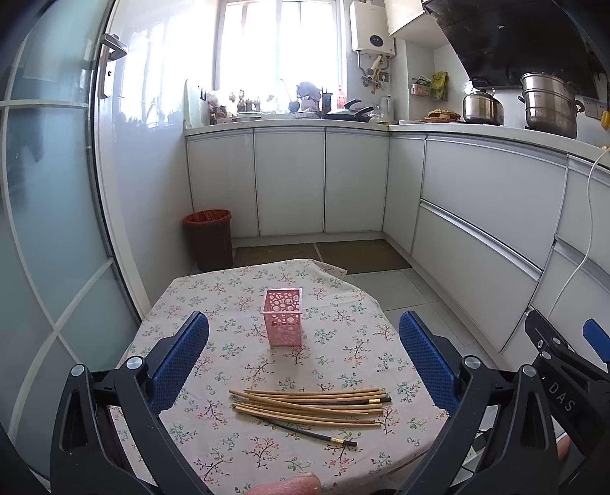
Input: After a left-right mirror of this image, would the red-rimmed bin at pixel (208,227) sit in the right or left half? Answer in JSON.
Output: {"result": "right"}
Input: If this photo were printed and then turned round through a full circle, which side would the red-rimmed bin at pixel (208,227) be on, right or left? Answer in JSON.
Output: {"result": "left"}
